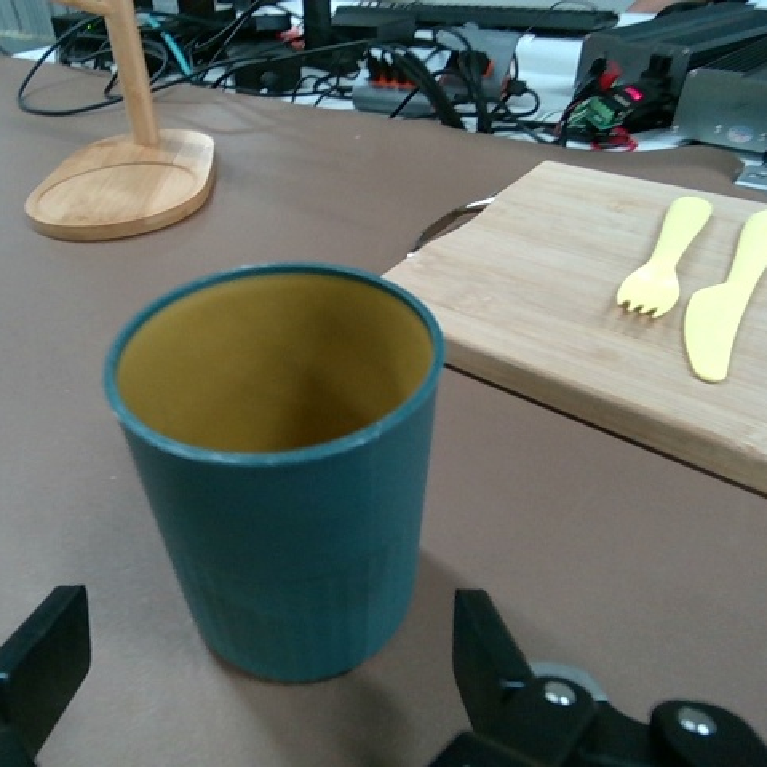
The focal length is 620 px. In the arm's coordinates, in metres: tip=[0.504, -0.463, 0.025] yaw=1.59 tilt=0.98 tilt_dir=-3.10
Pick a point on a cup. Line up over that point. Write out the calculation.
Cup: at (272, 480)
Spot straight below the gripper: (271, 624)
Gap right in the picture ≈ 0.007 m
Gap up in the picture ≈ -0.004 m
Picture right, in the arm's axes = (cos(yaw), sin(yaw)) = (cos(1.59), sin(1.59)) = (-0.019, 1.000)
Picture up, in the arm's axes = (-sin(yaw), cos(yaw)) = (-1.000, -0.019)
Move = gap right × picture right + gap up × picture up = 0.007 × (-0.019, 1.000) + (-0.004) × (-1.000, -0.019) = (0.004, 0.007) m
Goal = tip + move = (0.504, -0.463) + (0.004, 0.007) = (0.508, -0.456) m
Distance to move = √(0.004² + 0.007²) = 0.008 m
Already lined up (within 0.02 m)? 0.008 < 0.02, so yes
